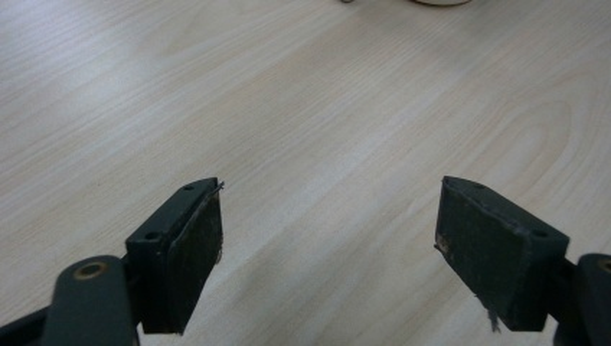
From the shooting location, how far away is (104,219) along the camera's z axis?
138mm

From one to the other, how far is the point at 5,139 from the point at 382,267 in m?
0.197

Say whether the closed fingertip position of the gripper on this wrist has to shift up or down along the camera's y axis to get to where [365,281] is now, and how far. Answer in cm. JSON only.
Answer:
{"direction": "down", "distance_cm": 3.5}

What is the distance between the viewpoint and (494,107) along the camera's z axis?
0.538ft

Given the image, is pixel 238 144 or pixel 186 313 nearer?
pixel 186 313

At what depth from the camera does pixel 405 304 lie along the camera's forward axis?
0.118 metres

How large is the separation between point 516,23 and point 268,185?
189 millimetres

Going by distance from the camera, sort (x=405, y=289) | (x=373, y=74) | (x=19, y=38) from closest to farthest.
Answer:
(x=405, y=289)
(x=373, y=74)
(x=19, y=38)

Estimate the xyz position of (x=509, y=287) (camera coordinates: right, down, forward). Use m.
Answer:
(0.045, 0.025, 0.068)

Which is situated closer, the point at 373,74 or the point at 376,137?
the point at 376,137

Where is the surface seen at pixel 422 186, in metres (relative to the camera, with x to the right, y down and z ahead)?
(0.053, 0.006, 0.142)

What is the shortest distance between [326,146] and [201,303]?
88 millimetres

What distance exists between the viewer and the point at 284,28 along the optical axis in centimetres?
19.9

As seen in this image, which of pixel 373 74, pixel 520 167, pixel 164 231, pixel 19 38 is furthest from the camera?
pixel 19 38

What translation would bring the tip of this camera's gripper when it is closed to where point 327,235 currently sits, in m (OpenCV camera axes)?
(0.000, 0.019, 0.019)

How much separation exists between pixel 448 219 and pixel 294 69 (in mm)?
129

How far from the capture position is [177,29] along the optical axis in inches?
7.92

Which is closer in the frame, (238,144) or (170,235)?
(170,235)

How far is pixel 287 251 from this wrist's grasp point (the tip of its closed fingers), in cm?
3.4

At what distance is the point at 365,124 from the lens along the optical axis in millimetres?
160

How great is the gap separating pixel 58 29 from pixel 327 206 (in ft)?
0.704

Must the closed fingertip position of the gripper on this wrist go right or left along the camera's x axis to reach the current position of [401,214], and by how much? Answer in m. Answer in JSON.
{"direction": "right", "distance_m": 0.032}

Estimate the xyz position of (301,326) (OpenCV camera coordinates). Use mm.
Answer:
(-1, 57, 115)

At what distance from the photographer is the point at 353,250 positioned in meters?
0.129

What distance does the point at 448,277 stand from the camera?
0.123 metres

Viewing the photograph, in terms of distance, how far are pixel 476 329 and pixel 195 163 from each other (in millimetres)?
136

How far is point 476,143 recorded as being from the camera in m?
0.153
